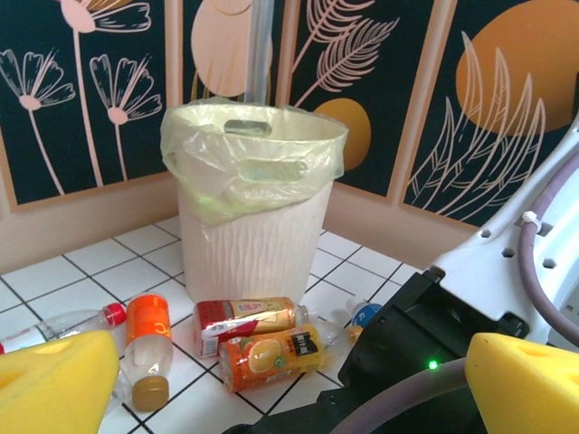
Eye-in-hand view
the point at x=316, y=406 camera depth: 17.9 cm
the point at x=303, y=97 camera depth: 90.8 cm
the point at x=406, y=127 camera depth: 78.5 cm
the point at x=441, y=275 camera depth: 19.8 cm
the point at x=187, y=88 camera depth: 80.1 cm
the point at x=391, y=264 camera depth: 79.0 cm
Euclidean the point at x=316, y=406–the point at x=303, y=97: 83.4 cm
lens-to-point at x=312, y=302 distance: 63.7 cm
